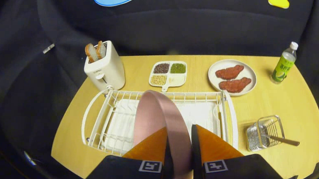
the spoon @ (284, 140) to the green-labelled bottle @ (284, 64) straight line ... 0.323 m
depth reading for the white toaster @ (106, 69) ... 0.469 m
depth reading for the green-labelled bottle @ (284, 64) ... 0.318 m
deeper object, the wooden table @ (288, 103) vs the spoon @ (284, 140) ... the wooden table
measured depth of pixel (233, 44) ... 0.601 m
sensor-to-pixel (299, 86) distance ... 0.345 m
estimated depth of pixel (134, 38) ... 0.666 m
